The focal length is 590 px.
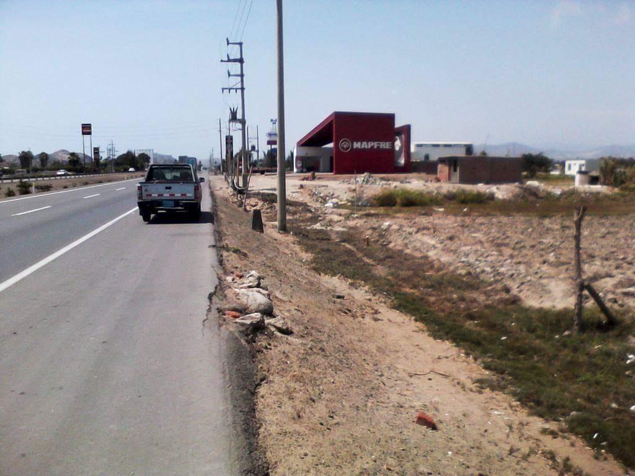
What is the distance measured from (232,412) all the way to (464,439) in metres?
2.58

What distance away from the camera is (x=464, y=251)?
59.5ft

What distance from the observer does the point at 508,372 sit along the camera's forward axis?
8.86 metres

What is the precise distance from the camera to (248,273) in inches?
441

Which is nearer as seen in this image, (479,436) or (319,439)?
(319,439)

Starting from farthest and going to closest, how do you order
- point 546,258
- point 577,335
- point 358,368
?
point 546,258, point 577,335, point 358,368

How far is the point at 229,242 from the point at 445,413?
32.3 ft

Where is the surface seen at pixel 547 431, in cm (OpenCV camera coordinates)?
(266, 224, 680)

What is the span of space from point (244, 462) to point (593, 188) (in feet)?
152

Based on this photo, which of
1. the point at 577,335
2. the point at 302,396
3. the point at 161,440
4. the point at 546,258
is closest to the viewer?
the point at 161,440

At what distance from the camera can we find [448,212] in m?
30.4

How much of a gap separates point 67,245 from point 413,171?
218 feet

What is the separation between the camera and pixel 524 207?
31344mm

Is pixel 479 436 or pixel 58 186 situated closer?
pixel 479 436

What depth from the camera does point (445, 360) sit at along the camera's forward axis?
31.2 ft

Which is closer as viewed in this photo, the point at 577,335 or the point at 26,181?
the point at 577,335

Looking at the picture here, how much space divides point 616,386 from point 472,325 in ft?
12.4

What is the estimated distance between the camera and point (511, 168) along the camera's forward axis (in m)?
56.3

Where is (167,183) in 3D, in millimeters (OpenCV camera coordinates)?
(-4877, -1780, 19031)

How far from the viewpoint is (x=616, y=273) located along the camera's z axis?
13.3 m

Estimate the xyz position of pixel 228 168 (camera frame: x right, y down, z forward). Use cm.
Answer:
(-875, -686, 5772)

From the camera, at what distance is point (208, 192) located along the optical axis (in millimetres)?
42344

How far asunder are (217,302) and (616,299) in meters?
8.03
